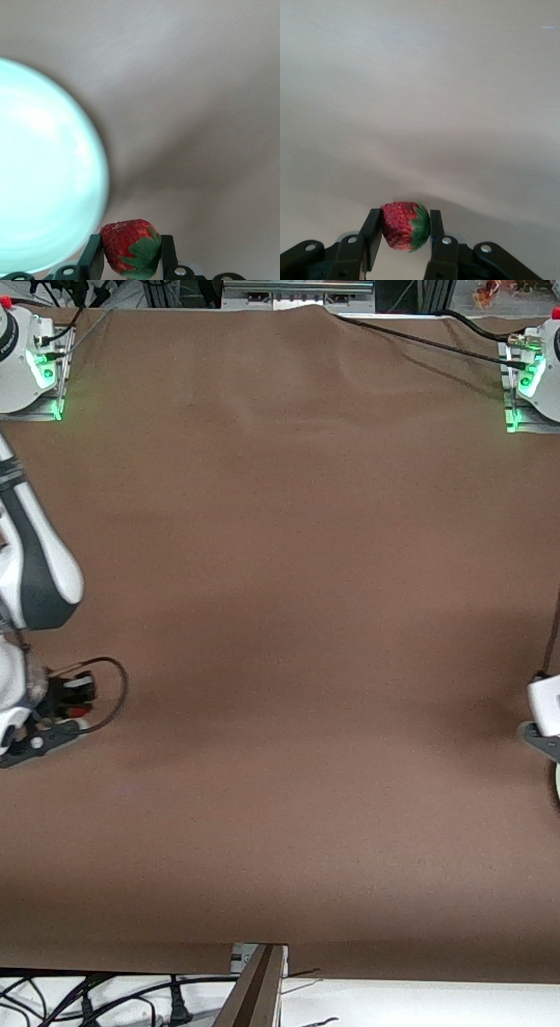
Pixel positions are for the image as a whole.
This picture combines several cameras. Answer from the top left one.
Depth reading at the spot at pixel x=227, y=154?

244 millimeters.

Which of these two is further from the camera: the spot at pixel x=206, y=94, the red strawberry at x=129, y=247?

The spot at pixel x=206, y=94.

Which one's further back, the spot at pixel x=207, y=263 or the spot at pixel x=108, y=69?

The spot at pixel x=207, y=263.

